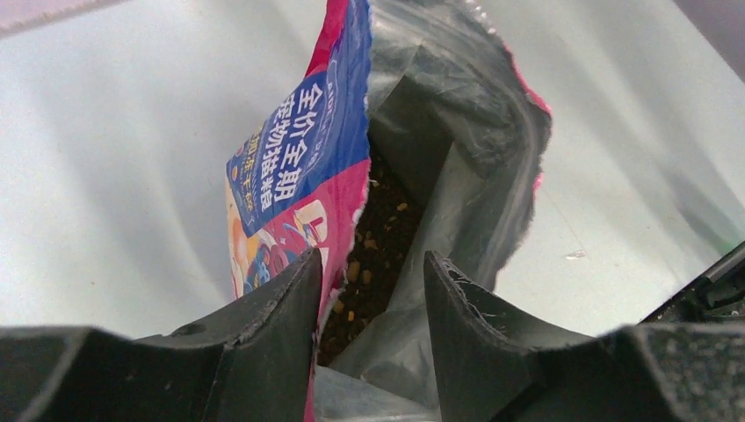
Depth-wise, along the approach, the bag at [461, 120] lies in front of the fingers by 117mm.
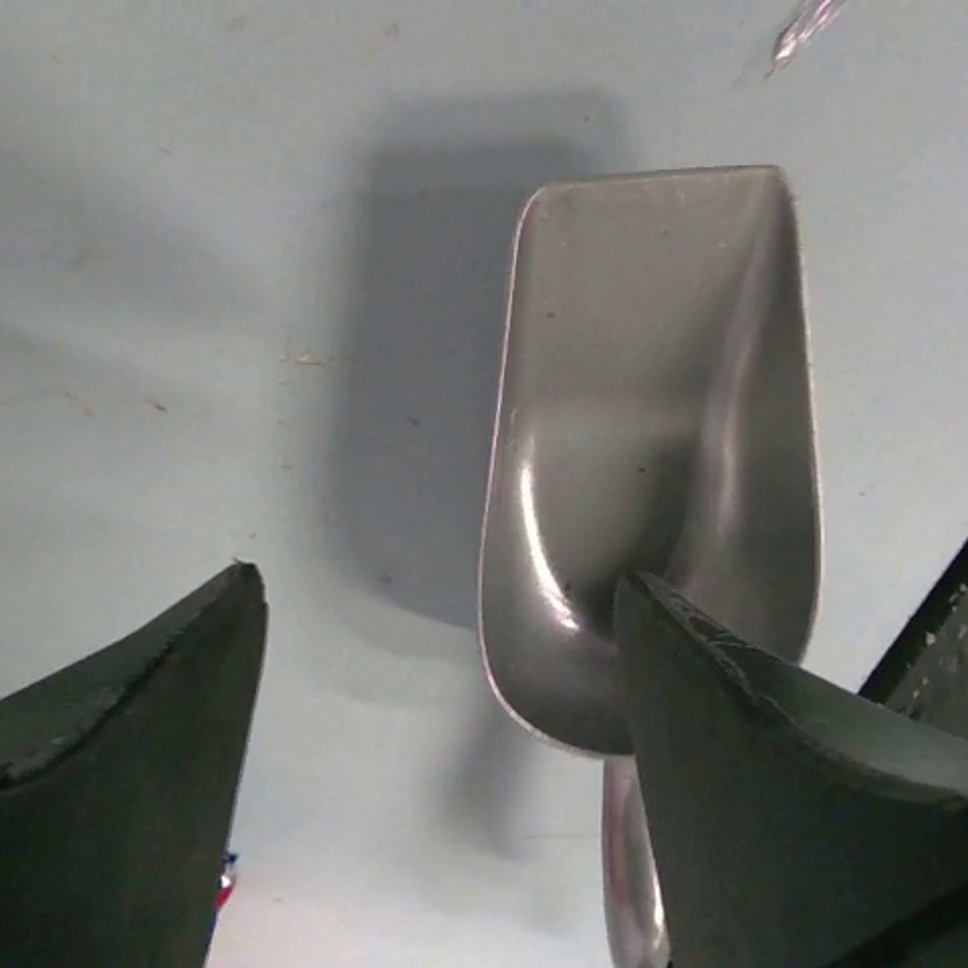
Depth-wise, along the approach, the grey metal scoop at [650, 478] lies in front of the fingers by 64mm.
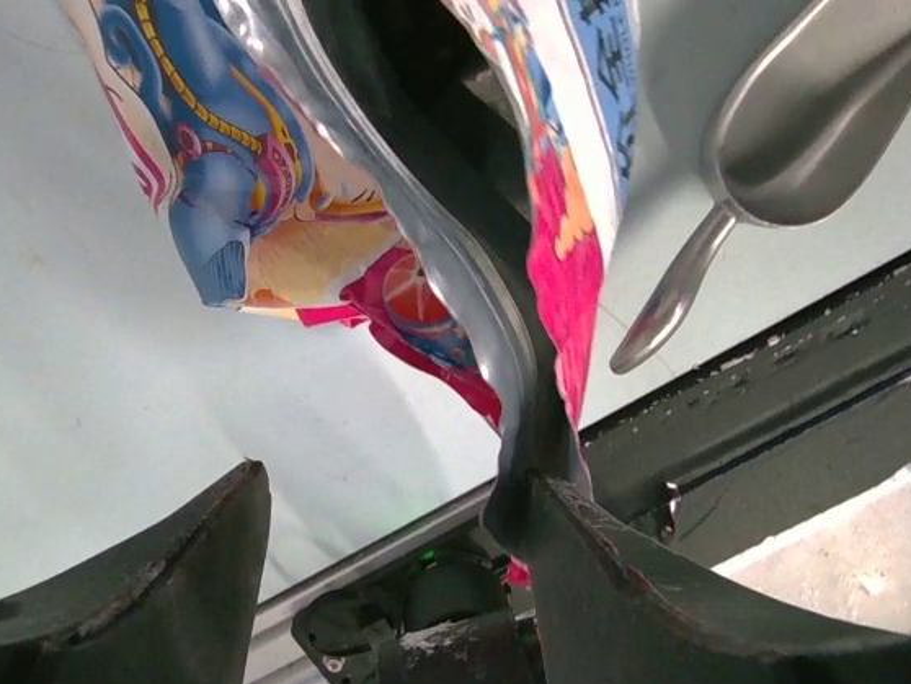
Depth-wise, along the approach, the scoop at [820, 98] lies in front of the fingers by 252mm.
